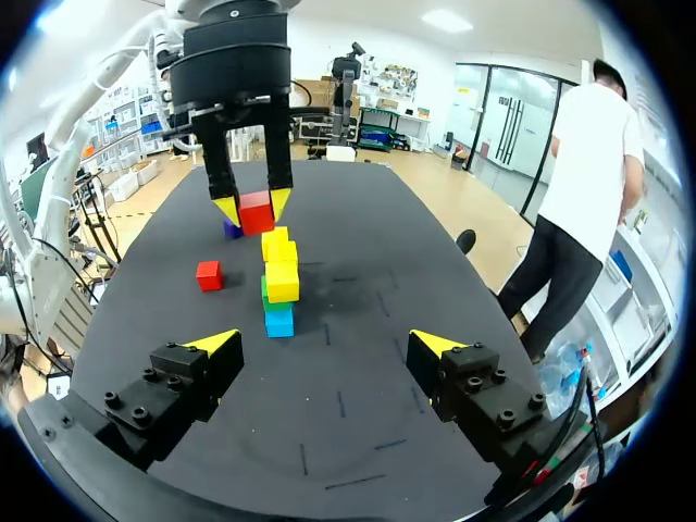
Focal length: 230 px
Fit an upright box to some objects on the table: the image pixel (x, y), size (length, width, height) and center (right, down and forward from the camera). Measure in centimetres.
- blue cube: [280, 324], [2.9, 1.7, 3.1], [-7.6, 7.5, 24.7] cm

